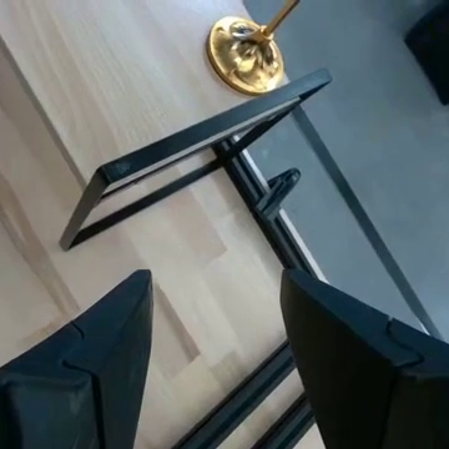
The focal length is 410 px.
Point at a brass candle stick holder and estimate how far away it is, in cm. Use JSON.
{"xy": [243, 51], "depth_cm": 30.3}
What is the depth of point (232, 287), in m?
0.43
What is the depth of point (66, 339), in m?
0.07
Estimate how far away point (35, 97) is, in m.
0.24
